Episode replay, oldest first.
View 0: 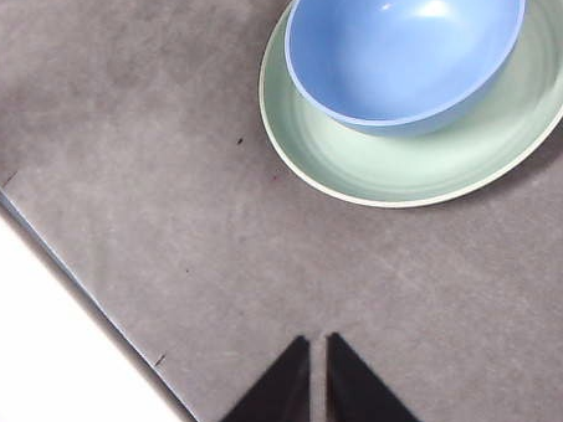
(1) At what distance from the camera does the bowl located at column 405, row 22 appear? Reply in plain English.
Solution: The bowl located at column 405, row 22 sits about 36.8cm away.
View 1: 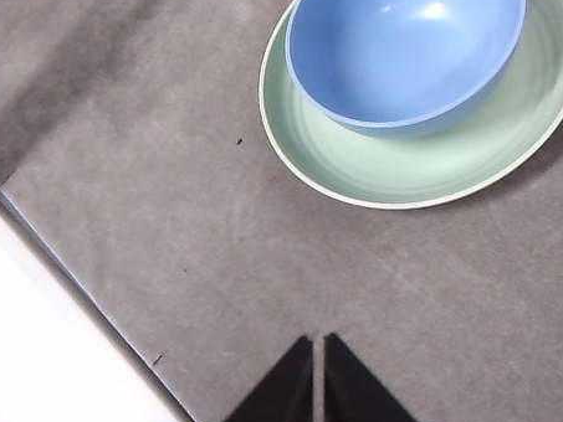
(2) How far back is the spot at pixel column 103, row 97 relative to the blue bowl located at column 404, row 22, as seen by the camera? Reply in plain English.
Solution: 10.3cm more distance.
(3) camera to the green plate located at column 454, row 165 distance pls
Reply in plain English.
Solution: I'd estimate 32.8cm.
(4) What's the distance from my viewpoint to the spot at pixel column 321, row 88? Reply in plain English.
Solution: Somewhere near 34.9cm.
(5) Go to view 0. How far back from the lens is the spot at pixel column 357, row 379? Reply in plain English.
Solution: About 9.8cm from the camera.
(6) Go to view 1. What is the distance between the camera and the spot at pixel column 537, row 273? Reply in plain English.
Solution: It's roughly 29.4cm from the lens.
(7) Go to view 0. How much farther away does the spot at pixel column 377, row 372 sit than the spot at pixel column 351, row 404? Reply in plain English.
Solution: Around 22.2cm, I think.
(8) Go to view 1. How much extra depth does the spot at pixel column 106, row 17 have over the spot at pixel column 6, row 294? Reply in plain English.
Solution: It's 7.0cm deeper.
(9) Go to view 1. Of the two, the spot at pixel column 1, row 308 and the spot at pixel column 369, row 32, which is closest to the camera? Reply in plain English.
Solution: That would be the spot at pixel column 369, row 32.
